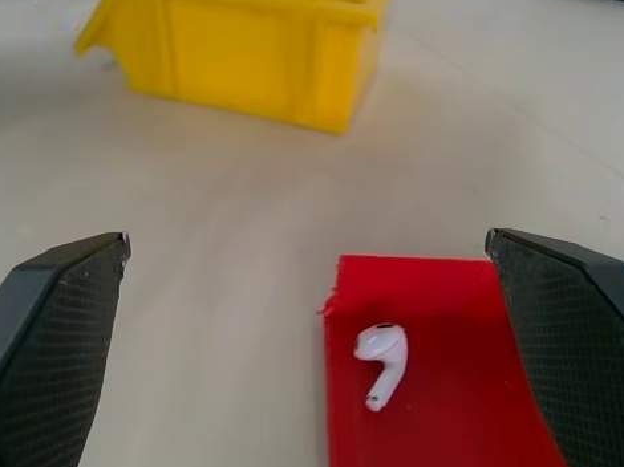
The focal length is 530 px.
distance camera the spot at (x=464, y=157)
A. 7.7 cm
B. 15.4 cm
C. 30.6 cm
C
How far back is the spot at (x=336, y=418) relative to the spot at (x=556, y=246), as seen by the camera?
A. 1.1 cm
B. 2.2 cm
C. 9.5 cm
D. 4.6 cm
C
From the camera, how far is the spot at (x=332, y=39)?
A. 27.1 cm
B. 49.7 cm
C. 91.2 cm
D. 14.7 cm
A
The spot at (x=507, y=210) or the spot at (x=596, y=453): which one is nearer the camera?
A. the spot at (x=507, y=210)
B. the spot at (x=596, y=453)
B
